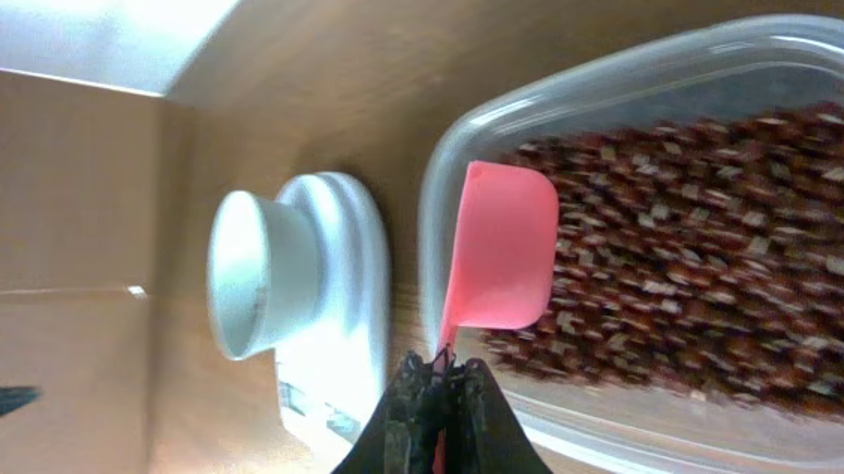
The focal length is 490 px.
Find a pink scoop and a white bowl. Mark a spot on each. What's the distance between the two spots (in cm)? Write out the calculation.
Pink scoop: at (506, 232), depth: about 11.4 cm
White bowl: at (280, 244), depth: about 32.0 cm
Offset across the image: about 12.8 cm
Depth offset = 32.0 - 11.4 = 20.6 cm
Total distance = sqrt(offset across the image^2 + depth offset^2) = sqrt(12.8^2 + 20.6^2) = 24.3 cm
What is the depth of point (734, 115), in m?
0.149
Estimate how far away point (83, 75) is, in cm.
93.7
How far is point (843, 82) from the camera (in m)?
0.114
